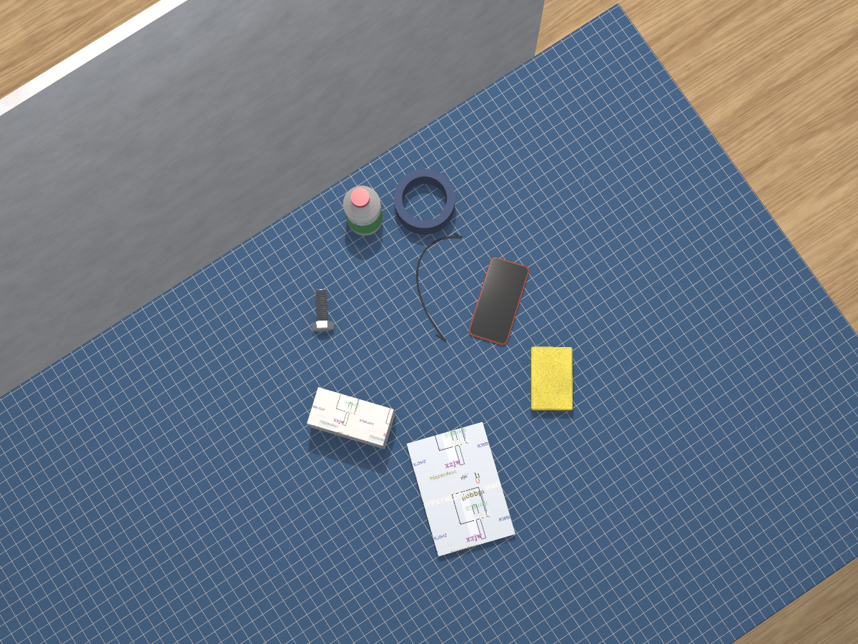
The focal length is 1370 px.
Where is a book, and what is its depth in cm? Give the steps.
Pixel: (460, 489)
Edges: (444, 433), (476, 544)
Span in the image = √((476 − 444)² + (544 − 433)²) = 116 px
Physical span ≈ 19.0 cm
Depth = focal length × physical span / span in the image = 1370 × 19.0 / 116 = 224.4 cm
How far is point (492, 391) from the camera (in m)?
2.305
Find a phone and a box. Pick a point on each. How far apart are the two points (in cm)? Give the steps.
Phone: at (498, 300), depth ≈ 232.2 cm
Box: at (351, 418), depth ≈ 222.6 cm
Gap across the image ≈ 31.0 cm
Depth gap = 232.2 − 222.6 = 9.6 cm
Straight-line distance = √(gap across the image² + depth gap²) = √(31.0² + 9.6²) = 32.5 cm
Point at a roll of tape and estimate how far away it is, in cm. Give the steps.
Pixel: (420, 179)
Edges: (424, 169), (424, 234)
Span in the image = 234 − 169 = 65 px
Physical span ≈ 11.0 cm
Depth = focal length × physical span / span in the image = 1370 × 11.0 / 65 = 231.8 cm
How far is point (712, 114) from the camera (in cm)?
319.9
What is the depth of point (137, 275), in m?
2.843
